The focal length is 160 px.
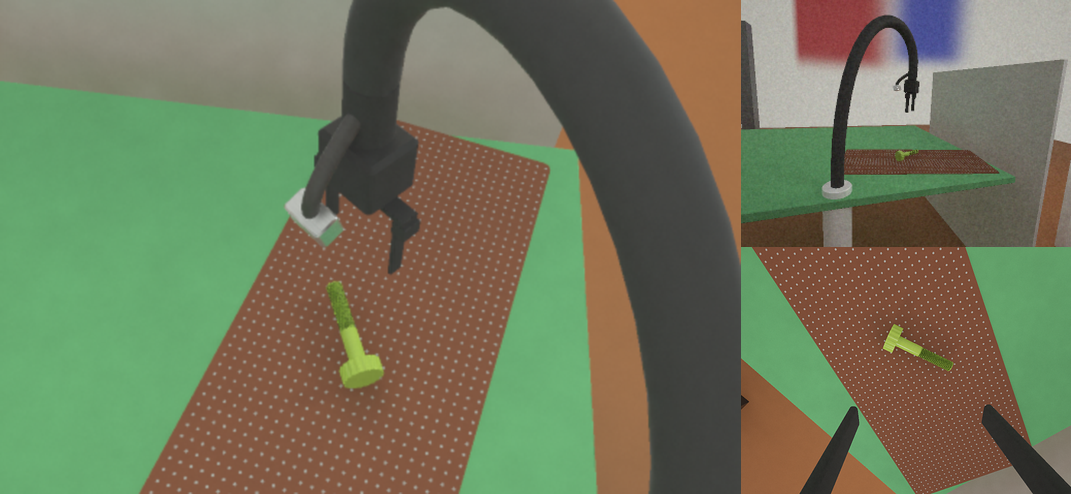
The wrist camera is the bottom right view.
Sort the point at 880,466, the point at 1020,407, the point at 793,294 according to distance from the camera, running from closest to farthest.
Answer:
the point at 793,294 → the point at 1020,407 → the point at 880,466

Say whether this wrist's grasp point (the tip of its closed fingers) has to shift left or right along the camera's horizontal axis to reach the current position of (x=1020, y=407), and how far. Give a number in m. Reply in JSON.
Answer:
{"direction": "right", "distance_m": 0.244}

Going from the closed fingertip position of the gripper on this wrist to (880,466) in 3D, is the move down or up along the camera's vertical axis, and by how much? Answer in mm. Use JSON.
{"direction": "down", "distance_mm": 219}

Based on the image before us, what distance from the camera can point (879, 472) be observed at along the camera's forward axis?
1.362 feet

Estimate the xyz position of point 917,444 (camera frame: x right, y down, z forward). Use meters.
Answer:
(0.028, 0.177, 0.385)

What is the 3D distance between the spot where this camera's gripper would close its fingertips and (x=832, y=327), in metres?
0.276

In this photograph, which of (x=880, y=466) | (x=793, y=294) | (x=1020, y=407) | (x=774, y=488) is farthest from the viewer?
(x=774, y=488)

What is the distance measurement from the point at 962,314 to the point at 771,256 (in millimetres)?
346

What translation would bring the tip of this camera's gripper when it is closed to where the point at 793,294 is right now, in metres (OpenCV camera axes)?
(-0.212, -0.166, 0.187)

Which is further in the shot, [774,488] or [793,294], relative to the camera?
[774,488]

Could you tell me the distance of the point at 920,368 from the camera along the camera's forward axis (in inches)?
12.91

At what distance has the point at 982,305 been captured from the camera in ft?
0.955

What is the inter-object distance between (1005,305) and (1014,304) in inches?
0.65

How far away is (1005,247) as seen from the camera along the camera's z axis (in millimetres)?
267

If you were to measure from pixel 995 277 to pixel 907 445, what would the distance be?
39.0cm

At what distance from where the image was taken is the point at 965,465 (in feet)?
1.318

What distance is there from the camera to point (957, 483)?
42.1 cm

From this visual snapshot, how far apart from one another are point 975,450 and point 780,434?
1.464m

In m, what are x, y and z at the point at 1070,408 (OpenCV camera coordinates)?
(0.363, 0.084, 0.354)

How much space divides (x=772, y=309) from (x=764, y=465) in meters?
1.671

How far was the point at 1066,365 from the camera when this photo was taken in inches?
12.81

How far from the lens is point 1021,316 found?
0.979ft

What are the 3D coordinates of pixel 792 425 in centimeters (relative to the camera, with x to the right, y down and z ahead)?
(-86.8, 41.9, 122.4)

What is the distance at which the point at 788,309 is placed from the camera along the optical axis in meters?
0.299

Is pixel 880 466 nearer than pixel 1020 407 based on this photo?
No

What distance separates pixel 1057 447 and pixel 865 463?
22.18 inches

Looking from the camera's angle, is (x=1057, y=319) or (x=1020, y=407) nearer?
(x=1057, y=319)
